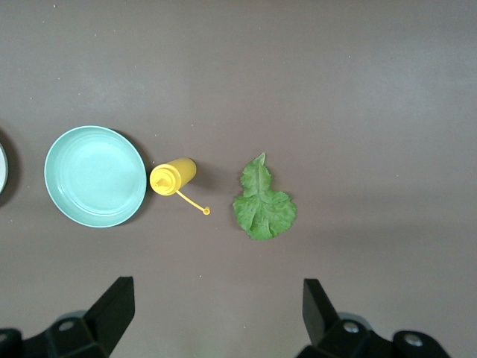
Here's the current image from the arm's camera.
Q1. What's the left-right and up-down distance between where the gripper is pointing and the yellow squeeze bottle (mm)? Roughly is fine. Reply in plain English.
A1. Getting the TCP in line with the yellow squeeze bottle takes 86 millimetres left and 37 millimetres up.

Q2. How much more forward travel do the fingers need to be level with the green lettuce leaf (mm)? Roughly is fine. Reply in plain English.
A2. Only counting the approach direction, the green lettuce leaf is forward of the fingertip plane by 398 millimetres.

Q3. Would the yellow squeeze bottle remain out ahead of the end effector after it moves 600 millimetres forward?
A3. no

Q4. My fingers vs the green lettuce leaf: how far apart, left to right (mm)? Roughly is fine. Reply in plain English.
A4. Laterally, the green lettuce leaf lies away from the gripper tips by 64 millimetres right.

